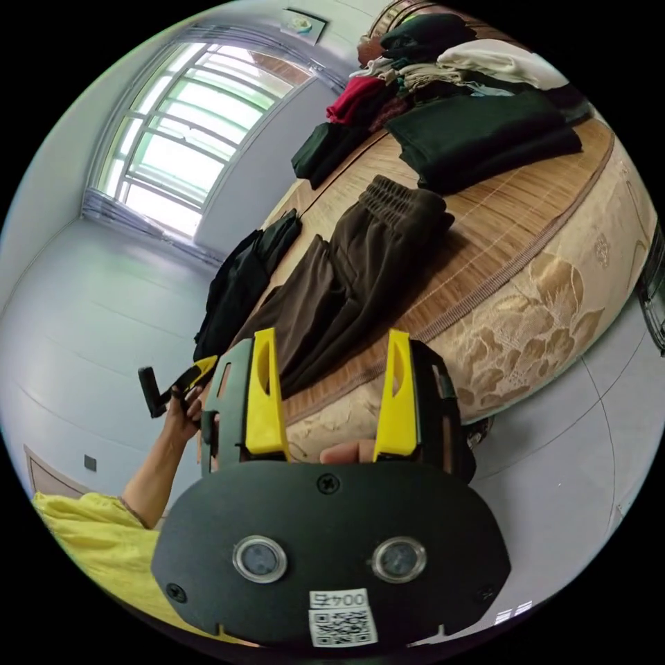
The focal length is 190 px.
Depth to the surface at [195, 204], please. Measure in cm. Tell me briefly.
Answer: I'd say 160.4 centimetres.
Depth to the surface at [438, 340], please. Measure in cm. Tell me briefly.
Answer: I'd say 19.7 centimetres.
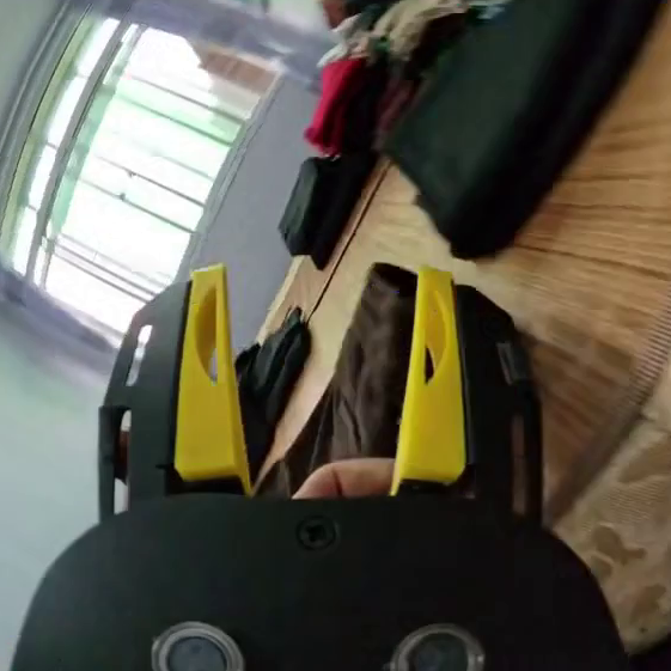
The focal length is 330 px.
Depth to the surface at [584, 176], please. Measure in cm. Tell me briefly.
Answer: I'd say 20.0 centimetres.
Depth to the surface at [584, 87], please. Measure in cm. Tell me briefly.
Answer: I'd say 17.4 centimetres.
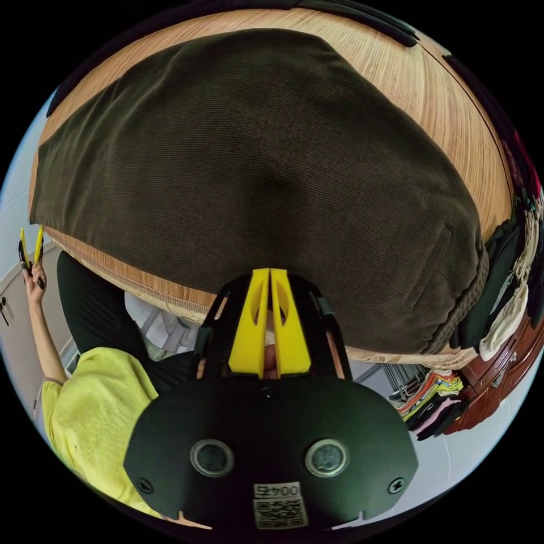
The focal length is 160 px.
Depth to the surface at [411, 241], please. Measure in cm. Tell me briefly.
Answer: I'd say 17.1 centimetres.
Depth to the surface at [212, 199], please. Measure in cm. Tell me briefly.
Answer: I'd say 16.4 centimetres.
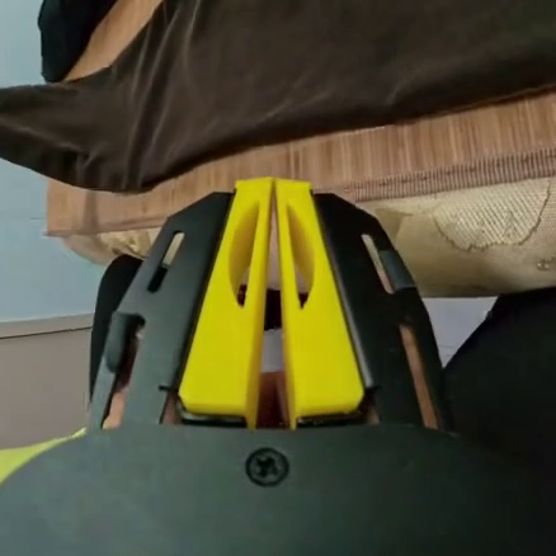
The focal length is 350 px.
Depth to the surface at [276, 32], please. Measure in cm. Tell me briefly.
Answer: I'd say 24.9 centimetres.
Depth to the surface at [292, 104], please. Measure in cm. Tell me briefly.
Answer: I'd say 25.5 centimetres.
